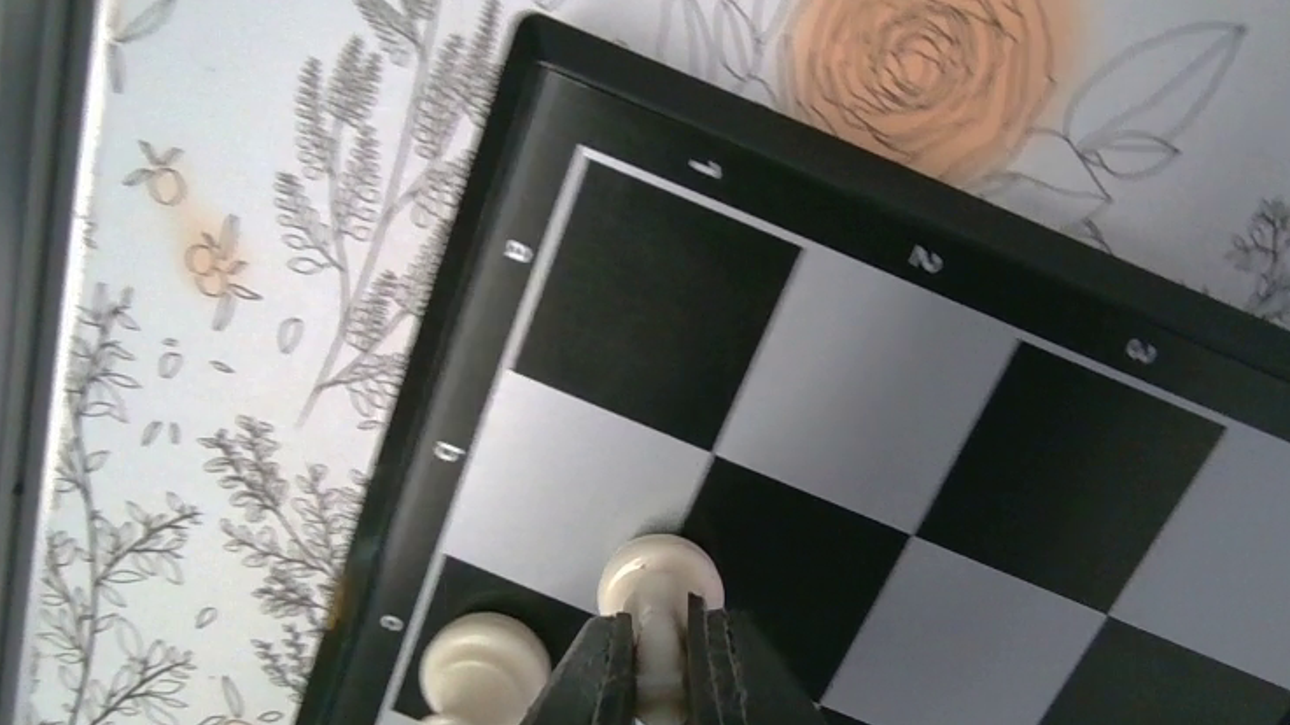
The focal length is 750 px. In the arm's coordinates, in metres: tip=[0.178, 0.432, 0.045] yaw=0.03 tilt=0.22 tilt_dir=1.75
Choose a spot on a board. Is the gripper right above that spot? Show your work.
Board: pixel (1024, 478)
Where the gripper would land: (674, 655)
Error right in the picture ~ 0.050 m
Error up in the picture ~ 0.018 m
Picture right, in the arm's axes = (cos(yaw), sin(yaw)) = (cos(0.03), sin(0.03)) = (1.000, 0.030)
Picture up, in the arm's axes = (-sin(yaw), cos(yaw)) = (-0.030, 1.000)
Move = error right * picture right + error up * picture up = 0.050 * (1.000, 0.030) + 0.018 * (-0.030, 1.000) = (0.049, 0.019) m
Goal = tip + move = (0.178, 0.432) + (0.049, 0.019) = (0.227, 0.451) m
Distance to move = sqrt(0.049**2 + 0.019**2) = 0.053 m
Lined up (within 0.02 m)? 0.053 >= 0.02, so no
